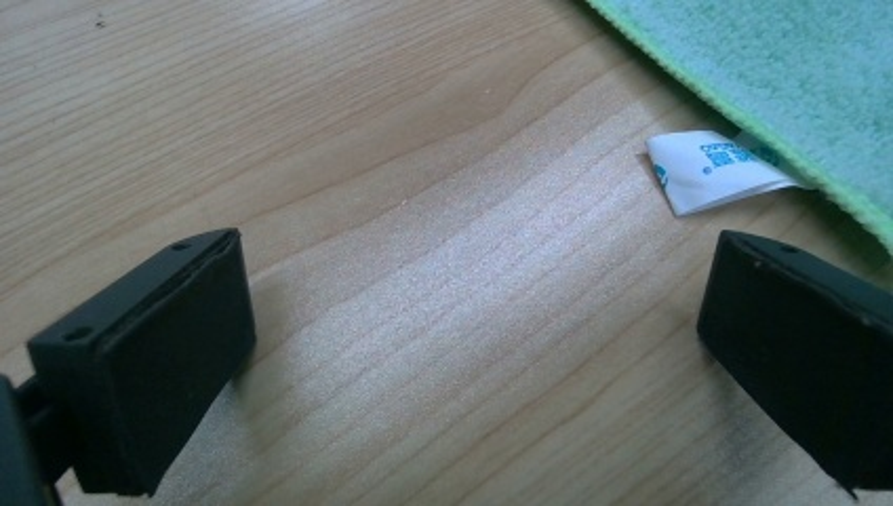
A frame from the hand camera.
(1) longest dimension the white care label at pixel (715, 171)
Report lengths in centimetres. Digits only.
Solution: 3.1
